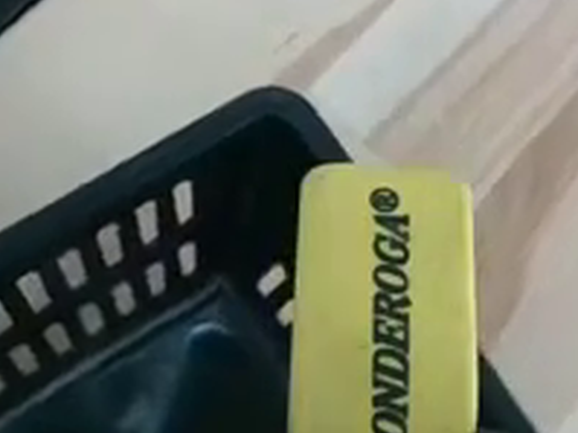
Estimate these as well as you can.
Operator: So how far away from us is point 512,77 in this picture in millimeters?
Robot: Approx. 220 mm.
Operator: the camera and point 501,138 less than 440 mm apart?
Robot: Yes.
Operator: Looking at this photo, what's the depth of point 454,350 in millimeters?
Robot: Approx. 105 mm.
